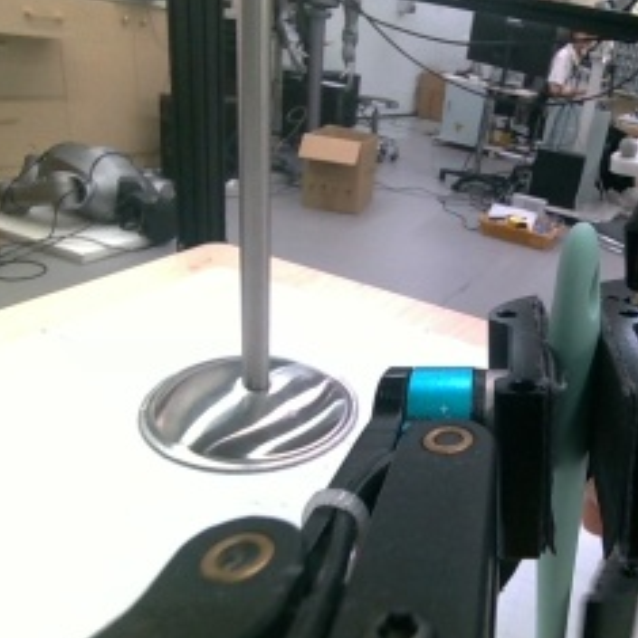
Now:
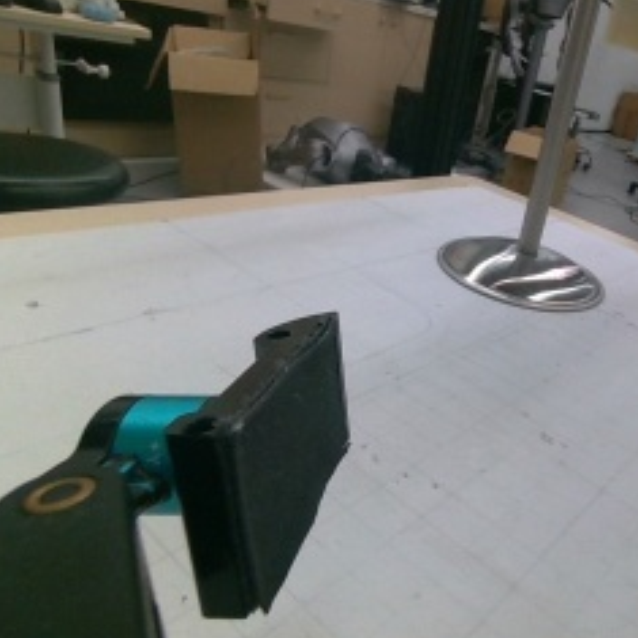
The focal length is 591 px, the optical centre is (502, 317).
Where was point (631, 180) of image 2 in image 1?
[440, 166]
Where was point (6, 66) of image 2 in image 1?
out of view
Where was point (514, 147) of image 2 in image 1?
[308, 152]
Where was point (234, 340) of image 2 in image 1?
out of view
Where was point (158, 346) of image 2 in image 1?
out of view
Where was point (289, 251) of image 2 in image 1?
out of view
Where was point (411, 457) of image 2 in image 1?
out of view
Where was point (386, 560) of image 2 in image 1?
out of view
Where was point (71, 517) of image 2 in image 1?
on the gripper
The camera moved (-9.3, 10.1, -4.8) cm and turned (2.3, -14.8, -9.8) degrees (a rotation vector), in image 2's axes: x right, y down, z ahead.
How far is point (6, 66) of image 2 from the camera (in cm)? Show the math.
Same point in image 1: out of view, so can't triangulate
Estimated depth ≈ 161.5 cm
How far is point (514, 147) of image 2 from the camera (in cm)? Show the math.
Same point in image 1: (308, 152)
Lens distortion: small
Without the rotation = (308, 152) rotated by (-2.3, 14.8, 9.8) degrees = (494, 167)
Parallax in x = 494 − 514 = -20 px
Pixels from centre = 494 − 502 = -8 px
Depth = (focal length × move right − pixels from centre × move ahead) ÷ parallax = (591 × (-9.3) − (-8) × (-4.8)) ÷ (-20) = (-5496.3 − 38.4) ÷ (-20) = -5534.7 ÷ (-20) = 276.7 cm
